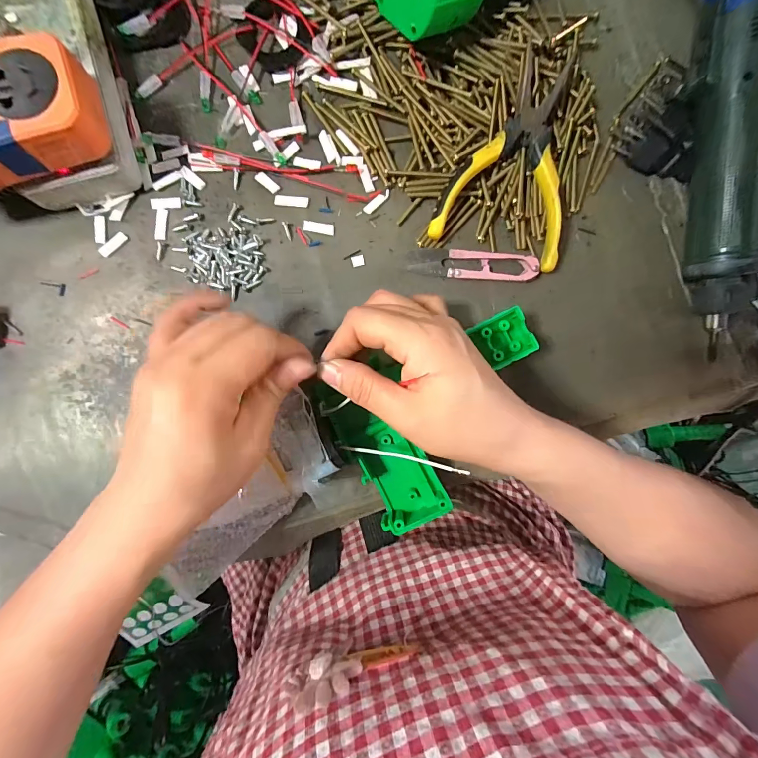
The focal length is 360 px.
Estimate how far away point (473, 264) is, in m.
0.273
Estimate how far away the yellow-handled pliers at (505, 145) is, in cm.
26.8
